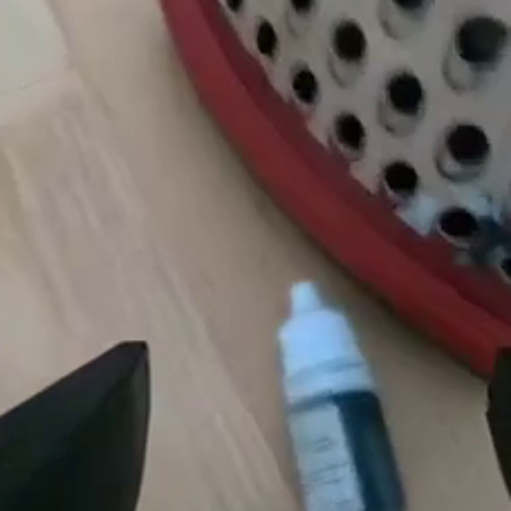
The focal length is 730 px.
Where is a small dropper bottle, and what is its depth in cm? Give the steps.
Position in the image: (355, 496)
Edge pixels: (289, 414), (374, 393)
Span in the image = sqrt((374 - 289)^2 + (414 - 393)^2) = 88 px
Real span ≈ 1.6 cm
Depth = focal length * real span / span in the image = 730 * 1.6 / 88 = 13.3 cm
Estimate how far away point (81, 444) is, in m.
0.075
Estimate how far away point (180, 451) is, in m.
0.145
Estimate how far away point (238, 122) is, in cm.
15.2
